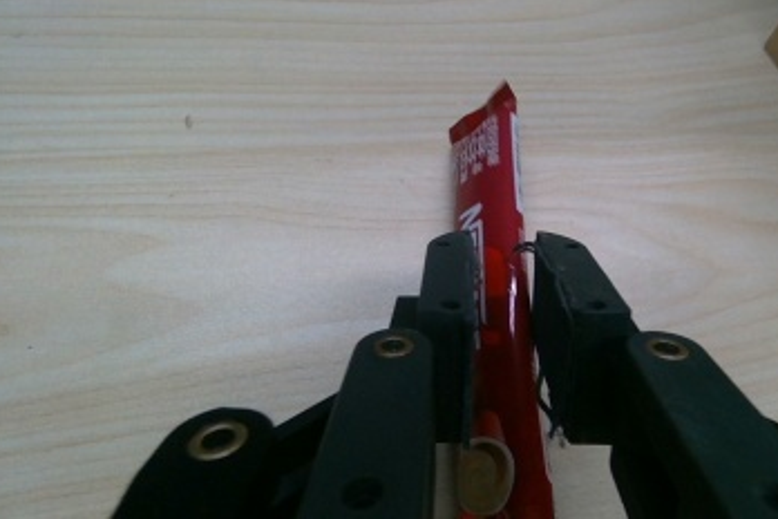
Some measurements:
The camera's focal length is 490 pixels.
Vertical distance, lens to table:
116 millimetres
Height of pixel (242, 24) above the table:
0 millimetres
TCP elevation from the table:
17 millimetres
